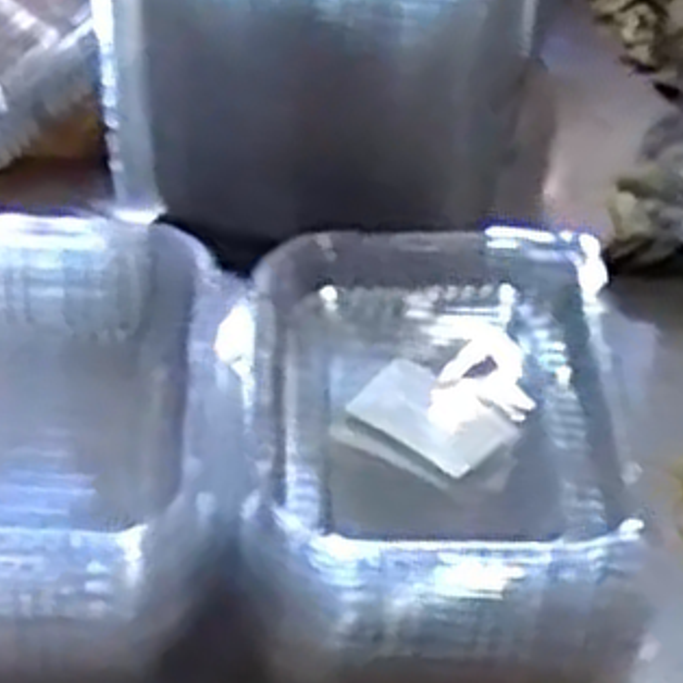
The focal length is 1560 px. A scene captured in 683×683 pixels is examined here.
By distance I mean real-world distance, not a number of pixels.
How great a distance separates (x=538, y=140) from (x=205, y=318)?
0.445m

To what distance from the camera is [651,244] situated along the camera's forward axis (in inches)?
33.19

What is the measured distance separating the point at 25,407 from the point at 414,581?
0.738ft

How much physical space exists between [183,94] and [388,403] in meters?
0.231

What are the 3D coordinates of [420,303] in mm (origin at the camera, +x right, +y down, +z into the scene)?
(36, -18, 710)

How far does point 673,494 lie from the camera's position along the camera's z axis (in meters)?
0.749

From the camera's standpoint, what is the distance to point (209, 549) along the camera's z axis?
59.6 cm

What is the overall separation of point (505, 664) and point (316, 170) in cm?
30.2

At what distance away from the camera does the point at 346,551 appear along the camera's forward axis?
578mm

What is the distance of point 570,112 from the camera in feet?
3.384

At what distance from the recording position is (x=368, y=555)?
1.906ft

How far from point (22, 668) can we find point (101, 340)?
17.6cm

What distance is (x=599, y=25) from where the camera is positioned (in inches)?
41.20

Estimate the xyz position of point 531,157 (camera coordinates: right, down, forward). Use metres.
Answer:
(0.124, -0.121, 1.027)

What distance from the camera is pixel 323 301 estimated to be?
698 millimetres

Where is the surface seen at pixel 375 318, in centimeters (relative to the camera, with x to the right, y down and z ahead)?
(1.5, -1.1, 70.3)

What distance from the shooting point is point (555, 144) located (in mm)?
1031

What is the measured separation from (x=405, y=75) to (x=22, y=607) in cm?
31.1
